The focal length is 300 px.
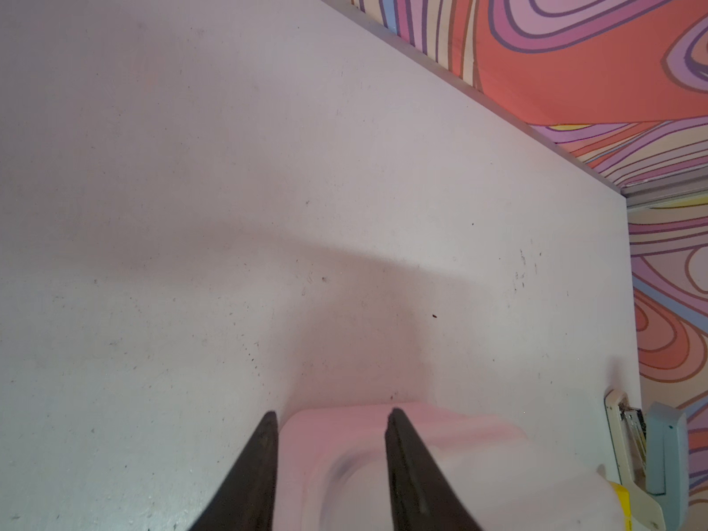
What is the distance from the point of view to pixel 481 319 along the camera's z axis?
0.316m

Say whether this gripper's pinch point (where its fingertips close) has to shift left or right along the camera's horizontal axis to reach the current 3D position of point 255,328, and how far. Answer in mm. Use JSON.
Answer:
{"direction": "left", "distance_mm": 57}

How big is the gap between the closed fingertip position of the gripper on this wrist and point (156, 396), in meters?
0.125

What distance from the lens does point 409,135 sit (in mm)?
290

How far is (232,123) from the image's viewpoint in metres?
0.200

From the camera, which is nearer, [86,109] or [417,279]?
[86,109]

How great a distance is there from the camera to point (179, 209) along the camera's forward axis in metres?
0.177

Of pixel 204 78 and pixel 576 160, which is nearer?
pixel 204 78

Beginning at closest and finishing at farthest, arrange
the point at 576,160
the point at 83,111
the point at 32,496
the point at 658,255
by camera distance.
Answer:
the point at 32,496 → the point at 83,111 → the point at 576,160 → the point at 658,255

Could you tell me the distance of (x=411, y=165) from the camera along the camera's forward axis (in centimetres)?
28.8

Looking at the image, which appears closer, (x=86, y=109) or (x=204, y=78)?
(x=86, y=109)

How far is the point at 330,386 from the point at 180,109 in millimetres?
205

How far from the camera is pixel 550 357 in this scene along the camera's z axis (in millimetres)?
375

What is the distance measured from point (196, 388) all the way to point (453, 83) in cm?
37.7

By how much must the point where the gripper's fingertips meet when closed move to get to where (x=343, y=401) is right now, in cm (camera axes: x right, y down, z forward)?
(0.0, 4.5, 12.8)

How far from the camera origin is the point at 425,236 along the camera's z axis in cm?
28.7

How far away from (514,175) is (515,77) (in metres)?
0.108

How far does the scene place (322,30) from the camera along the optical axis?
0.818 ft

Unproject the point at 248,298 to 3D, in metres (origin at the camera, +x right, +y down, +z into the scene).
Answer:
(-0.071, 0.021, 0.193)

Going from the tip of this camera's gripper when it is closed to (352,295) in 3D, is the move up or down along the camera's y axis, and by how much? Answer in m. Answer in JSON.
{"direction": "up", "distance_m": 0.027}

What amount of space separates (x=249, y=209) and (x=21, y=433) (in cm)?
15.8

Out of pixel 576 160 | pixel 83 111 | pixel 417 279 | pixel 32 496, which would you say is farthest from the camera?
pixel 576 160

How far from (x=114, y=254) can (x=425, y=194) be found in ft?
0.828

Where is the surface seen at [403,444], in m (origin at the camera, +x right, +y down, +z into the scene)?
(0.013, 0.044, 0.080)

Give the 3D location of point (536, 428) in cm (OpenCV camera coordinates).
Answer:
(19.8, 16.7, 34.6)

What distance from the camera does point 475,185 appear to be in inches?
13.19

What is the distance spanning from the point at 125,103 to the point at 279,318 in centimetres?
15.6
